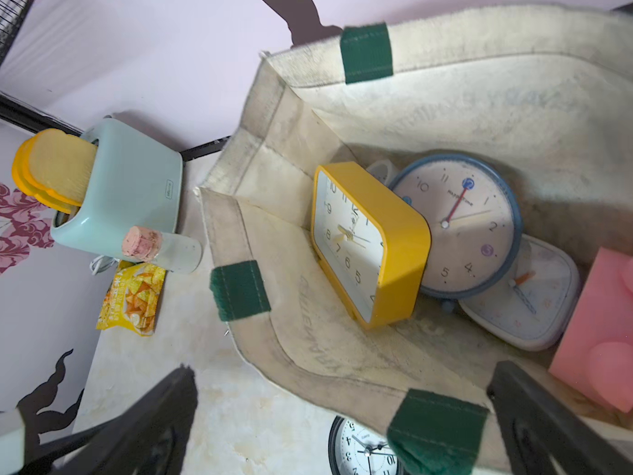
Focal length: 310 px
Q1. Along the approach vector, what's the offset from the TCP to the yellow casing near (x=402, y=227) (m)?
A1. 0.144 m.

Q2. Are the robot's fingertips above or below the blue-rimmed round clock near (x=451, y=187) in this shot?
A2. Below.

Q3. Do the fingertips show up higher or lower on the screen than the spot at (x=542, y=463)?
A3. Higher.

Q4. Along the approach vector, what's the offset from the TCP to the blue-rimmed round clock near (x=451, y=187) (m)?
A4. 0.208 m.

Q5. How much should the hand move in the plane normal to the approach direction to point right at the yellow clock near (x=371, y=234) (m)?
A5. Right: 0.021 m / down: 0.041 m.

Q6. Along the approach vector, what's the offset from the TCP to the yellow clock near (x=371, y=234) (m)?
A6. 0.152 m.

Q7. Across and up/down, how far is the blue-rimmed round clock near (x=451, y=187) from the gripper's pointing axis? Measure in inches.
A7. Right: 3.9 in / down: 1.0 in.

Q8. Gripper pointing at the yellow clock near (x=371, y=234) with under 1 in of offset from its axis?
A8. No.

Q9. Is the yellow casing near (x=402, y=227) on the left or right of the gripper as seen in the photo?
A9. Right.

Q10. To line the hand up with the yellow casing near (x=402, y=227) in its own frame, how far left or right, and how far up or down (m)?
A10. Right: 0.043 m / down: 0.030 m.

